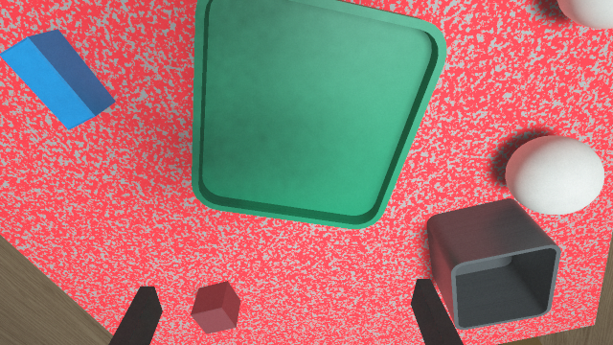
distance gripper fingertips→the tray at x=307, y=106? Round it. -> 18 centimetres
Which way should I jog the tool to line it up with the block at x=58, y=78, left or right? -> left
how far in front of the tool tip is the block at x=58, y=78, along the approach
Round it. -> 15 centimetres
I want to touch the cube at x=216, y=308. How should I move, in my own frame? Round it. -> left: 8 centimetres, then down: 20 centimetres, then forward: 15 centimetres
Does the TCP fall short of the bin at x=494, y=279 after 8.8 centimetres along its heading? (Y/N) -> Y
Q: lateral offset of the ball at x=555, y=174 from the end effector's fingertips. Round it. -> right: 20 centimetres
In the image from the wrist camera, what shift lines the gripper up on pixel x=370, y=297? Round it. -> right: 9 centimetres, then down: 23 centimetres
